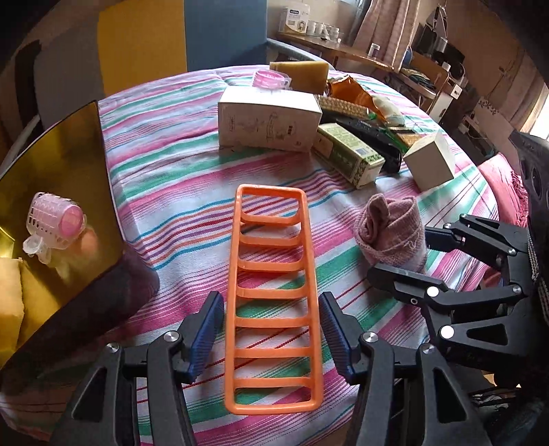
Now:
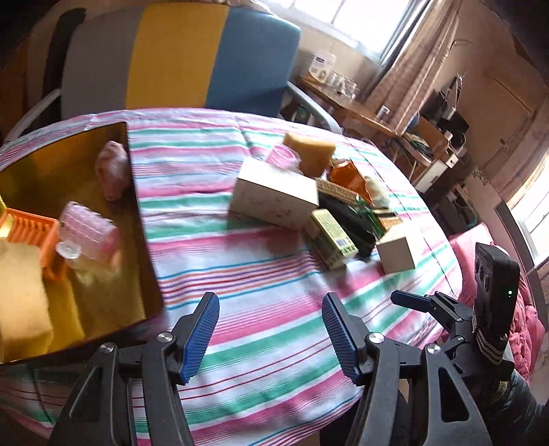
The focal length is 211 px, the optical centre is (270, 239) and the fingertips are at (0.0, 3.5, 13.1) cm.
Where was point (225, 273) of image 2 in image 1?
[223, 210]
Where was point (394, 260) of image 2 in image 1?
[427, 174]
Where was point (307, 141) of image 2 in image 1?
[294, 62]
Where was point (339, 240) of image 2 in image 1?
[359, 149]
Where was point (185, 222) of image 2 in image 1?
[171, 168]
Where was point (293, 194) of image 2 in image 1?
[291, 106]
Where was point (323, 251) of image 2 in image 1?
[343, 168]
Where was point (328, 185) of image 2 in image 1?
[331, 101]
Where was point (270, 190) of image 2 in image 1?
[261, 107]
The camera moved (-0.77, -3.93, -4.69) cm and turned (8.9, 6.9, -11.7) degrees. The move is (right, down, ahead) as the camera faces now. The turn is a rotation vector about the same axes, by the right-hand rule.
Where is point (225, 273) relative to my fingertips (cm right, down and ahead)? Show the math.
Match in image 1: (223, 210)
Lens distortion: small
Corrected for the turn = (223, 210) rotated by (-8.9, -6.9, 11.7) degrees = (200, 231)
Shift in y = 231 - 273 = -42 px
Pixels from centre = 231 - 239 = -8 px
Depth = (focal length * move down - pixels from centre * move ahead) / shift = (211 * (-3.93) - (-8) * (-4.69)) / (-42) = (-829.23 - 37.52) / (-42) = -866.75 / (-42) = 20.6 cm
Right of the camera = (x - centre x) * depth / focal length = (225 - 270) * 20.6 / 211 = -4.4 cm
Down from the camera = (y - centre y) * depth / focal length = (273 - 239) * 20.6 / 211 = 3.3 cm
From the fingertips = (right, down, depth) - fingertips = (-4.4, 3.3, 20.6) - (0.0, 3.5, 13.1) = (-4.4, -0.2, 7.5) cm
Would closing now pinch that exact spot? no
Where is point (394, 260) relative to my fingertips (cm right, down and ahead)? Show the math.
Match in image 1: (427, 174)
Lens distortion: too large to triangulate
Depth ~ 25.8 cm
Right of the camera ~ 17.4 cm
Down from the camera ~ 2.8 cm
From the fingertips = (right, down, depth) - fingertips = (17.4, 2.8, 25.8) - (0.0, 3.5, 13.1) = (17.4, -0.7, 12.7) cm
Would closing now pinch that exact spot? no
